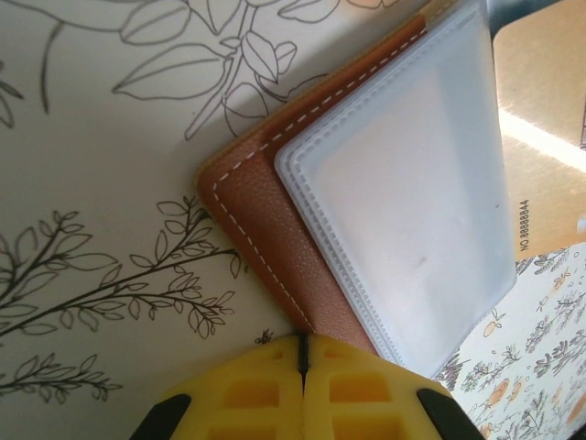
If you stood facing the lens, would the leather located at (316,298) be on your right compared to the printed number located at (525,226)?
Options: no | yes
yes
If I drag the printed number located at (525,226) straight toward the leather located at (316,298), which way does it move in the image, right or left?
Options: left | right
left
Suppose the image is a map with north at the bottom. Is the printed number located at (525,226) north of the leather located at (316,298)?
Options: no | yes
no
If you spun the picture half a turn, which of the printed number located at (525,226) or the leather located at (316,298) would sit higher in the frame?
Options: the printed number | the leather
the leather
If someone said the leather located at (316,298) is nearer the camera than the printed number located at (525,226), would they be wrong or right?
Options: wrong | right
right
